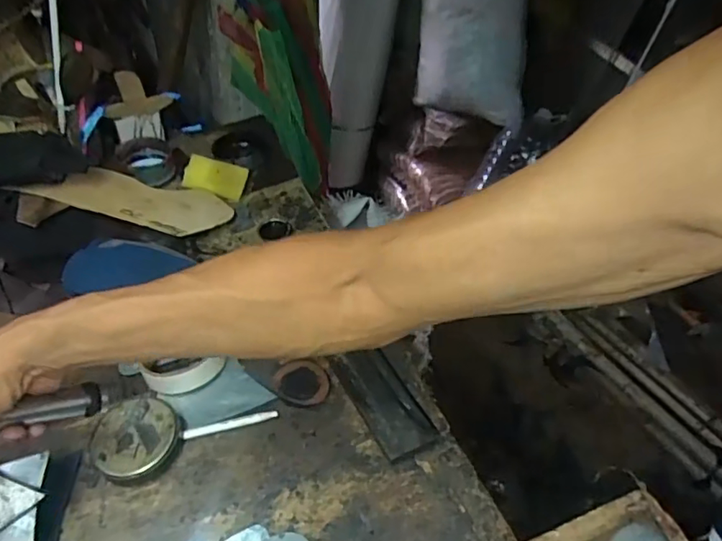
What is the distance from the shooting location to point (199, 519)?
0.475 meters

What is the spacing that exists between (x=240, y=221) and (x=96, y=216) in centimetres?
17.7

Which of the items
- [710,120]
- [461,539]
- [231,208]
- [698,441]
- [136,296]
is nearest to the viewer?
[710,120]

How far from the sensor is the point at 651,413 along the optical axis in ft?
4.820

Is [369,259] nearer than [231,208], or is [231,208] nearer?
[369,259]

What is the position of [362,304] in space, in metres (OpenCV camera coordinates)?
(0.001, 0.021, 0.347)

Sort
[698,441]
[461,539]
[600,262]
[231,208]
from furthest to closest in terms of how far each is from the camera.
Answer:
1. [698,441]
2. [231,208]
3. [461,539]
4. [600,262]

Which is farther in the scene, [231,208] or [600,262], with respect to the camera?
[231,208]

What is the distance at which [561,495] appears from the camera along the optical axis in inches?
55.36

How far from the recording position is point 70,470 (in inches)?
19.74

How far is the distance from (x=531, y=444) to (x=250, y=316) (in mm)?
1322

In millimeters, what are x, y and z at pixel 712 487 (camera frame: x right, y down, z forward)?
(871, 537, 1373)

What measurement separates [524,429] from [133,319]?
134.9 centimetres

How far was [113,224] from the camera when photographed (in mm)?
688

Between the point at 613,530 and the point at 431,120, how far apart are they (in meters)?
1.541

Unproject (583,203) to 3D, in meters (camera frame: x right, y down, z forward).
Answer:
(0.094, -0.028, 0.234)

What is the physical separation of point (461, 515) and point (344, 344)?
0.216 meters

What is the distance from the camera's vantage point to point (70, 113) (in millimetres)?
754

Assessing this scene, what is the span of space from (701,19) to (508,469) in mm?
1195

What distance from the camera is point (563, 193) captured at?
0.239m

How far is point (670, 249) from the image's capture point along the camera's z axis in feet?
0.772

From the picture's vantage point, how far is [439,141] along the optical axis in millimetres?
1781

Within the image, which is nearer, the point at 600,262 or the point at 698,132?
the point at 698,132
